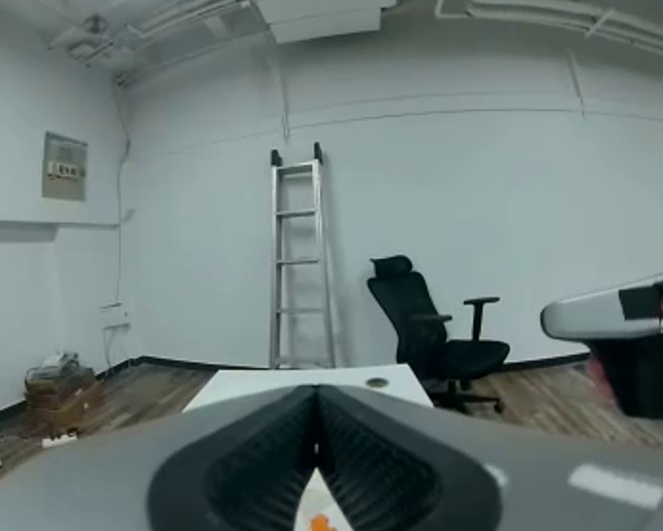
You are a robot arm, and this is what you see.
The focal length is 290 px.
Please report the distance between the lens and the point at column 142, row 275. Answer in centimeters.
223.5

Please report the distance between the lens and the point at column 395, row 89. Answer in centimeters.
188.0

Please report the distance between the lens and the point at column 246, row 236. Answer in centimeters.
209.6

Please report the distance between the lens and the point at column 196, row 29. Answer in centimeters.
184.9

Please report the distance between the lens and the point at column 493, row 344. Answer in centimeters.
152.2

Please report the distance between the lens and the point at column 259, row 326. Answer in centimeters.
214.1

